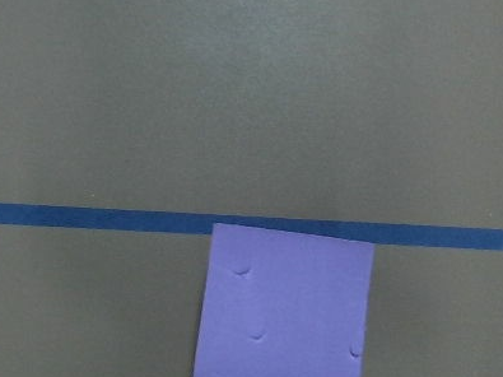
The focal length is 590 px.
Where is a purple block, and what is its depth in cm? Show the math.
Pixel: (284, 312)
Edge pixels: (203, 302), (364, 323)
Size in the image = √((364 − 203)² + (323 − 302)²) = 162 px
Real size ≈ 6.0 cm
Distance = focal length × real size ÷ size in the image = 590 × 6.0 ÷ 162 = 21.9 cm
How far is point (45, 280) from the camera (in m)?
0.28
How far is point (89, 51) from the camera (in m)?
0.29
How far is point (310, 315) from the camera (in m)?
0.22
